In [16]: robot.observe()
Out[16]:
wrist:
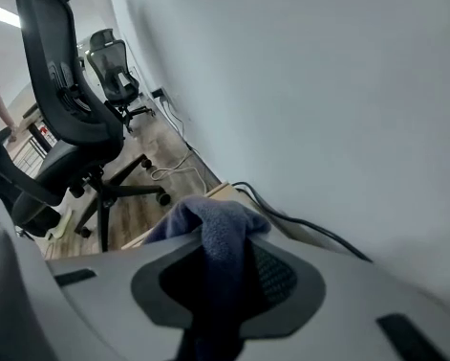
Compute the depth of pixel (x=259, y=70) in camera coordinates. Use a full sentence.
The photo places pixel (x=259, y=70) at a depth of 10.7 cm.

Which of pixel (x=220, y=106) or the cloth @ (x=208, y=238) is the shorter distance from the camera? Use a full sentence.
Between pixel (x=220, y=106) and the cloth @ (x=208, y=238), the one more in the foreground is the cloth @ (x=208, y=238).

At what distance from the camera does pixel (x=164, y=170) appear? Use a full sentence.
The distance from the camera to pixel (x=164, y=170) comes out to 89.4 cm.

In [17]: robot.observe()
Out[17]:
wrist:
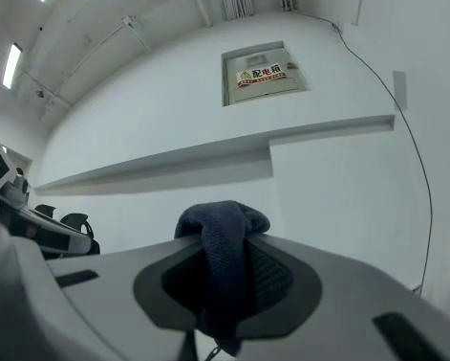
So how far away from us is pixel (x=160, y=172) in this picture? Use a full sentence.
From the lens, pixel (x=160, y=172) is about 87.5 cm away.

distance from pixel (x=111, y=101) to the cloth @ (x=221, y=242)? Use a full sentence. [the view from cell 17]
The actual distance between pixel (x=111, y=101) and the cloth @ (x=221, y=242) is close to 185.3 cm.

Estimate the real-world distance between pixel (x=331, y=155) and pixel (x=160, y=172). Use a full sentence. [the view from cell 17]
As the crow flies, pixel (x=331, y=155) to pixel (x=160, y=172) is 94.1 cm.

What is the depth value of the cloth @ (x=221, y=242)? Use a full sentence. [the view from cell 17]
The distance from the camera to the cloth @ (x=221, y=242) comes out to 8.8 cm.

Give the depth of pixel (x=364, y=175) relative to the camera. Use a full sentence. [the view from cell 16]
Along the camera's viewing axis, pixel (x=364, y=175) is 8.3 cm out.

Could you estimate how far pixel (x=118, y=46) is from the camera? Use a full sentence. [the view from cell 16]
From the lens, pixel (x=118, y=46) is about 106.2 cm away.

